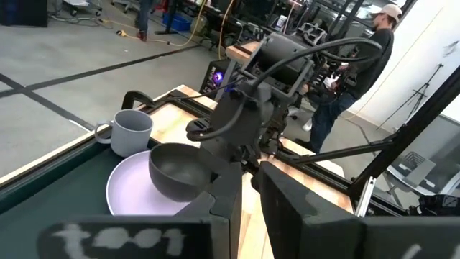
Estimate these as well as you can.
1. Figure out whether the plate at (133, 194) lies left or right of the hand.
left
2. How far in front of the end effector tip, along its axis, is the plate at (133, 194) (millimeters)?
304 mm
